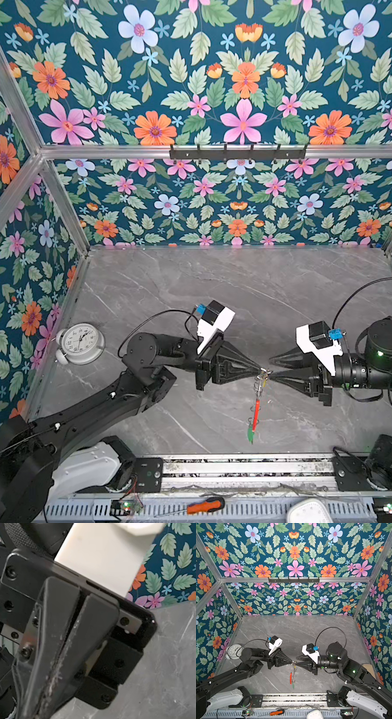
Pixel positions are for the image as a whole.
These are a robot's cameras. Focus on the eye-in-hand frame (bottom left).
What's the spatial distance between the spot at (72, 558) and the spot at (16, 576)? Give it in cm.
3.6 centimeters
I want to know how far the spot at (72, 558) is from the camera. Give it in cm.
16.4 centimeters
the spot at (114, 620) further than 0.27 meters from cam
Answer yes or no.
No
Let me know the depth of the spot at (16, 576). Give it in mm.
156 millimeters
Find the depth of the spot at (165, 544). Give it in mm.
801 millimeters
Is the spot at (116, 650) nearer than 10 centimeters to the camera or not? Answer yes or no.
No
